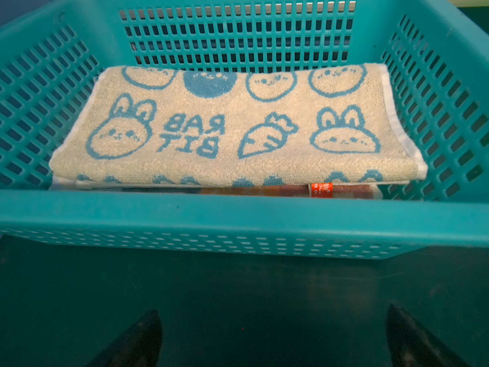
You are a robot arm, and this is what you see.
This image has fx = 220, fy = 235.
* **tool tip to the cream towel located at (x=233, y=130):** 12.7 centimetres
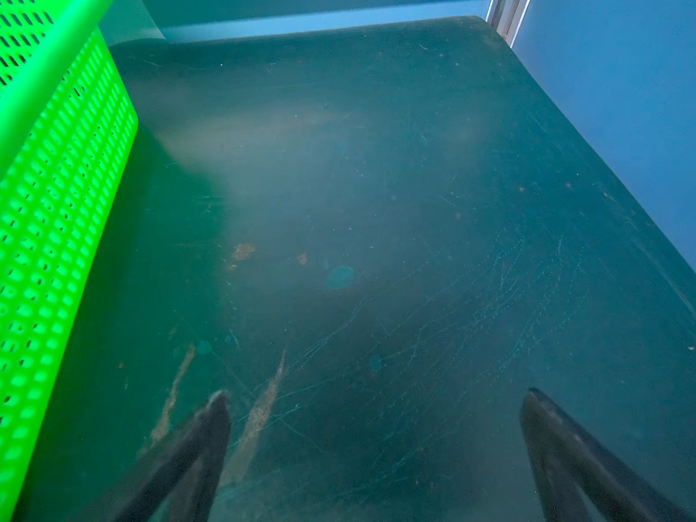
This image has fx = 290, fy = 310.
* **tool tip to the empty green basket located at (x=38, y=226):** 19.3 centimetres
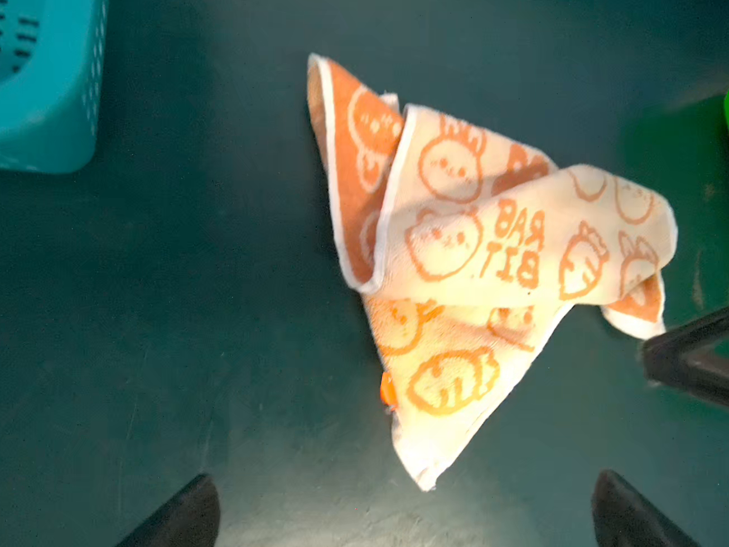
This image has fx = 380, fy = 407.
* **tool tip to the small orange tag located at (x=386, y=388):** 12.8 centimetres
